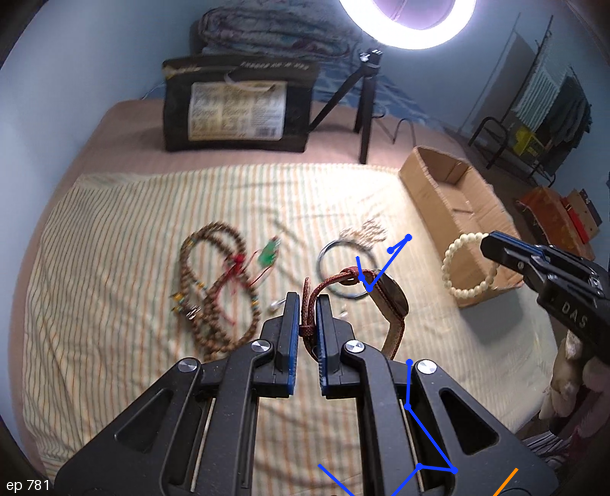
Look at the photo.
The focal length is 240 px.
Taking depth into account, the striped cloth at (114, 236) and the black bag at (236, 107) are 24.8 centimeters apart.
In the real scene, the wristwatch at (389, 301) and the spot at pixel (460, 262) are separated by 19.6 centimeters, point to point.
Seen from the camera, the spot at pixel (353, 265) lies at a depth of 25.8 centimeters.
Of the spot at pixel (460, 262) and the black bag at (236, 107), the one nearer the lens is the spot at pixel (460, 262).
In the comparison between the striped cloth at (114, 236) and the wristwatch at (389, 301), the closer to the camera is the wristwatch.
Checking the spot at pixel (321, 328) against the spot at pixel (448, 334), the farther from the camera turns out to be the spot at pixel (448, 334).
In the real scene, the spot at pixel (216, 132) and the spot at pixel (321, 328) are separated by 33.0 centimeters, point to point.
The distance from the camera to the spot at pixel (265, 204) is 28.2 centimeters.
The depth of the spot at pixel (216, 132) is 31.0 centimeters.
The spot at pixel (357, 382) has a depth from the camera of 6.2 centimeters.
